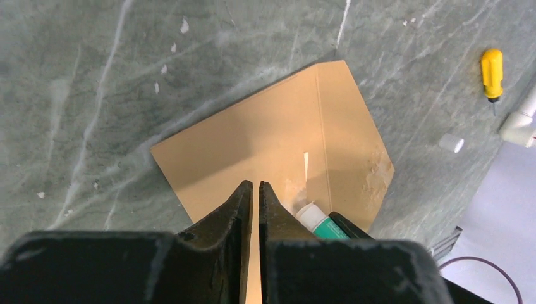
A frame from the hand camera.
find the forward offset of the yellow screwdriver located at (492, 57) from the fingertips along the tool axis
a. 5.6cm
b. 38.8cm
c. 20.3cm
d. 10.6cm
c. 20.3cm
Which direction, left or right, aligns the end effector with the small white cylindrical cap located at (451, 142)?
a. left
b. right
b. right
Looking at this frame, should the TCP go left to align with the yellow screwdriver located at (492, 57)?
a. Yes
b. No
b. No
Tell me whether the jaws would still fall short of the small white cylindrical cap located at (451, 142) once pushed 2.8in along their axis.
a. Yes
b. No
a. Yes
